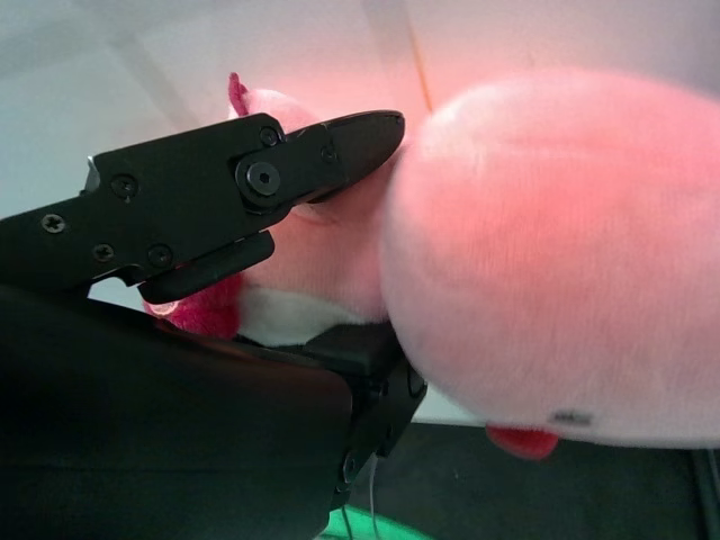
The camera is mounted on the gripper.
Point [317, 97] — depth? 152 millimeters
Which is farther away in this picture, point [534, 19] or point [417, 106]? point [417, 106]
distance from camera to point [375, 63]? 140 millimeters
